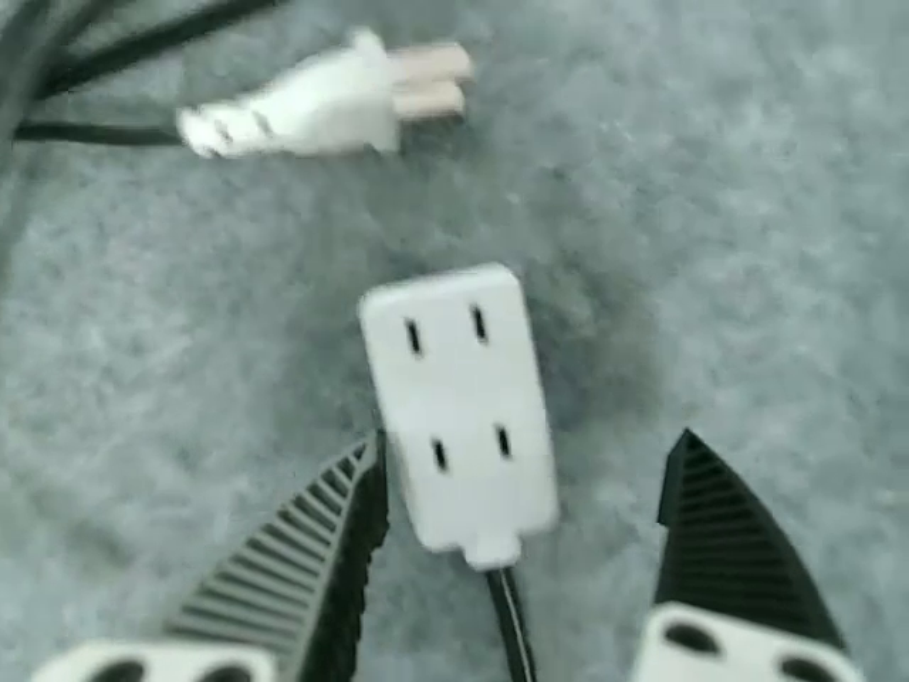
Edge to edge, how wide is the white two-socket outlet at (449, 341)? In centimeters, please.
2.9 centimeters
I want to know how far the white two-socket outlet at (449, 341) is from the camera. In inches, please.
4.5 inches
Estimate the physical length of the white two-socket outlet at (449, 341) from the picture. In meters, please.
0.057 meters
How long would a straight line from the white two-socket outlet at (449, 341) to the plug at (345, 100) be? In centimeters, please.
4.7 centimeters
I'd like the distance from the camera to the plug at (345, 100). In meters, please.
0.116 meters
